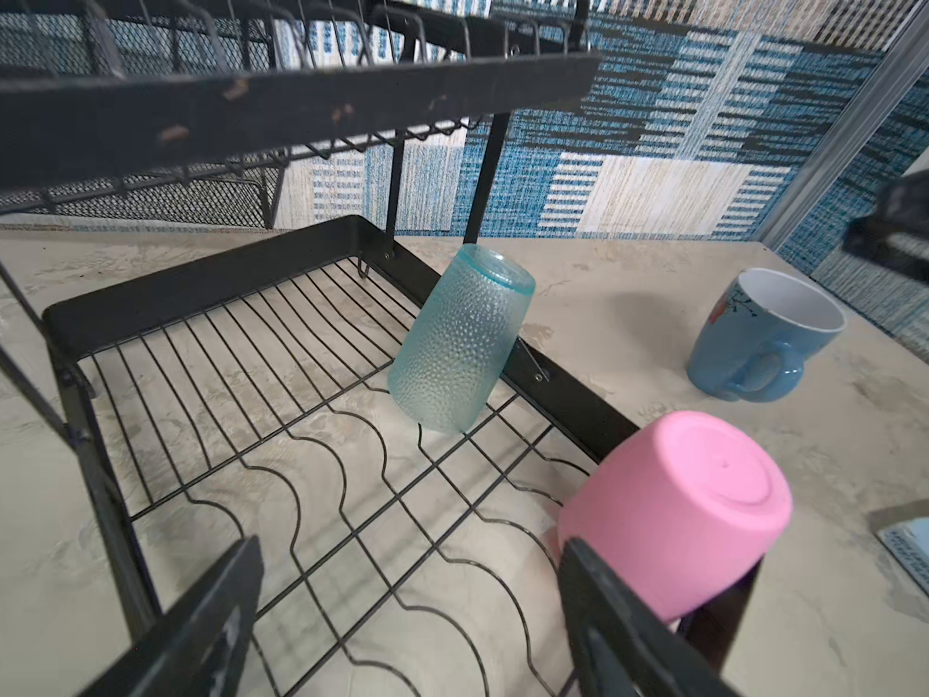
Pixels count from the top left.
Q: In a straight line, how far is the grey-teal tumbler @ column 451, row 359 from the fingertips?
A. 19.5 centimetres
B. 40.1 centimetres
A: A
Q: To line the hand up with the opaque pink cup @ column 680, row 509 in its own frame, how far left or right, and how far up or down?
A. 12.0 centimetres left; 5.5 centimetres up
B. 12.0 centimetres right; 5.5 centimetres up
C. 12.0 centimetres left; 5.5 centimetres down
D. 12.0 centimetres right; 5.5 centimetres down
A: D
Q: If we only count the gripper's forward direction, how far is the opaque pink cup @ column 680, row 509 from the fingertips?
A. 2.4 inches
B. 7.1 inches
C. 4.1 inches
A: A
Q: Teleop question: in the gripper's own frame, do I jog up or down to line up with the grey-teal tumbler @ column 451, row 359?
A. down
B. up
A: A
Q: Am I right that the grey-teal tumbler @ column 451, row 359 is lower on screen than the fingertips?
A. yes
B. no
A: B
